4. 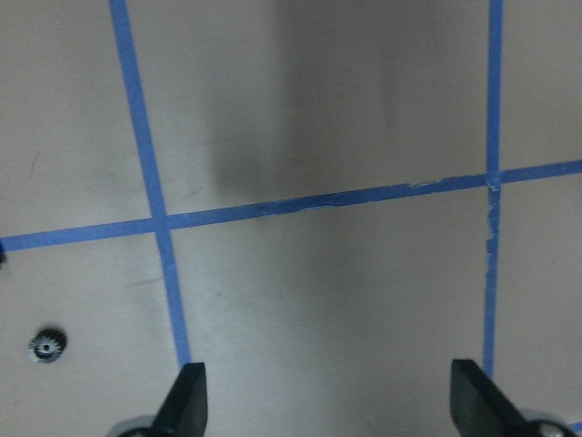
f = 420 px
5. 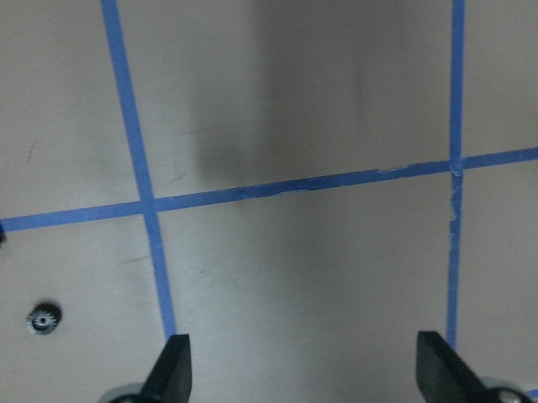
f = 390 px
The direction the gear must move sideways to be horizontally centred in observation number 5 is right.
